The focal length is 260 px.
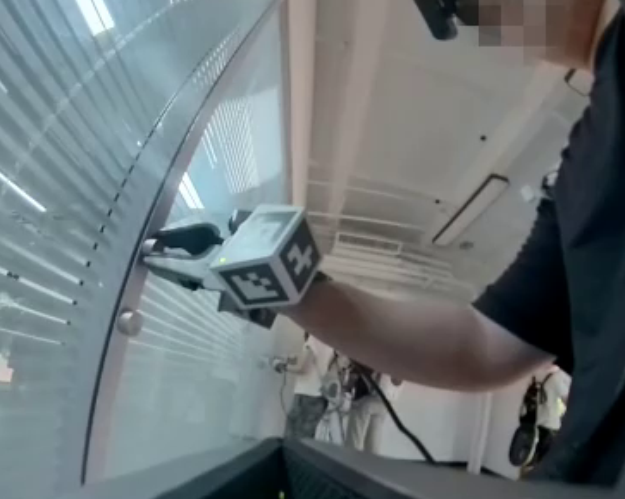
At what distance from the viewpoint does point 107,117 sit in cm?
25.4

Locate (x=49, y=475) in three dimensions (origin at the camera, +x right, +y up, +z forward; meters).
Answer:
(-0.283, -0.232, 0.120)

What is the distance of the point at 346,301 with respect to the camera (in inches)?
11.45

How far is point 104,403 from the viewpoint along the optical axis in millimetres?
224

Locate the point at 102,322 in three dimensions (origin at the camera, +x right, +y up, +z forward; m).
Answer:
(-0.262, -0.080, 0.250)

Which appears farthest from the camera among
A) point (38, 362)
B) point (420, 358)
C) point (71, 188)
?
point (420, 358)

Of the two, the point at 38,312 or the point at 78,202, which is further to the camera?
the point at 78,202

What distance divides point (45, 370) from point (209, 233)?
24.2 centimetres

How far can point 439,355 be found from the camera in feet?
0.946

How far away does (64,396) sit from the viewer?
175 mm

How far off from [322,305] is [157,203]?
30.3cm

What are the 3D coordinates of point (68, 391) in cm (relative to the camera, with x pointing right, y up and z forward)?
(-27.3, -14.6, 18.1)

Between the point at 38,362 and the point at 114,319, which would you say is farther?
the point at 114,319

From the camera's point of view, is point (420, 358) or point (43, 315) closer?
point (43, 315)

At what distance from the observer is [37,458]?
11.5cm

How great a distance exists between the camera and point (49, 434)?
0.141 meters

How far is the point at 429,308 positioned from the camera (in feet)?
1.013

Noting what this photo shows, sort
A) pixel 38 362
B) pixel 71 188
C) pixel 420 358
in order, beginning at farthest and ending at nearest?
pixel 420 358, pixel 71 188, pixel 38 362

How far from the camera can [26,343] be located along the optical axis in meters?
0.144

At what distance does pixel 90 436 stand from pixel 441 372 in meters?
0.454

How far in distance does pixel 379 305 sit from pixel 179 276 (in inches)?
9.14

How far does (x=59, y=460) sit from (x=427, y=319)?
47.3 cm

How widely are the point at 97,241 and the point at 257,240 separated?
21.1 cm
